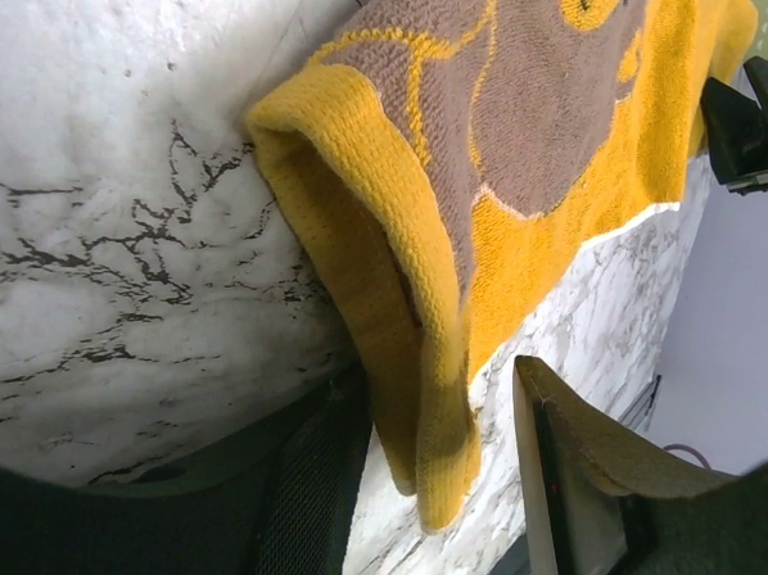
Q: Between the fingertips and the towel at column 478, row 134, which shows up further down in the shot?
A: The fingertips.
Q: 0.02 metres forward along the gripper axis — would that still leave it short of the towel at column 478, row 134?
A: Yes.
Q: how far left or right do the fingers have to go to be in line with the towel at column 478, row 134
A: Right by 1.1 centimetres.
